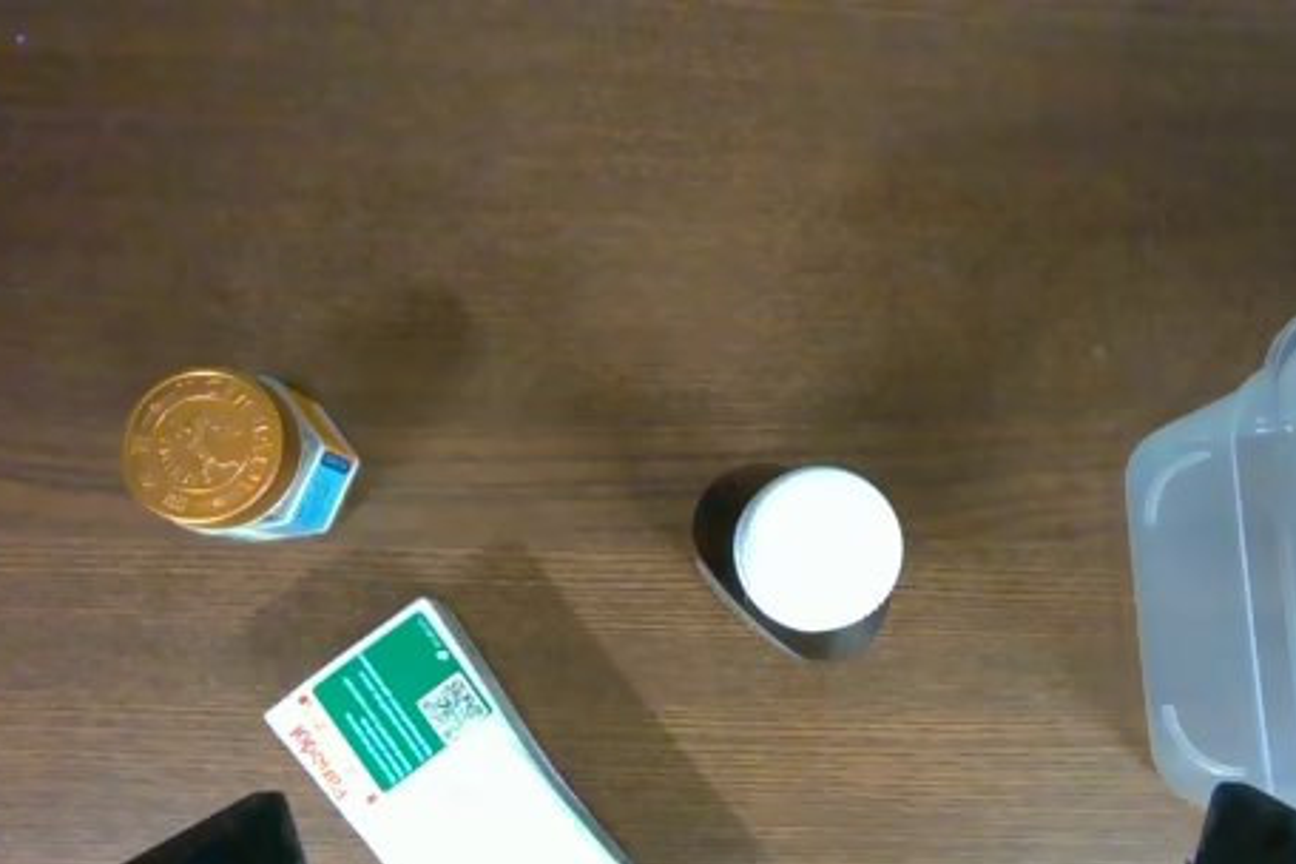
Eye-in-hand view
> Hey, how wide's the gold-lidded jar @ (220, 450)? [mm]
Something like 39 mm.
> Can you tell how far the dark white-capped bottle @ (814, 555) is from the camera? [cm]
About 16.4 cm from the camera.
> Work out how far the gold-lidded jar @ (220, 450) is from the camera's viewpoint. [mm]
Roughly 221 mm from the viewpoint.
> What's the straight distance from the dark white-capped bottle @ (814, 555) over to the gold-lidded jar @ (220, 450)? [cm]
15.2 cm or so.
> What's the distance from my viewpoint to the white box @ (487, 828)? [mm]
That's 235 mm.
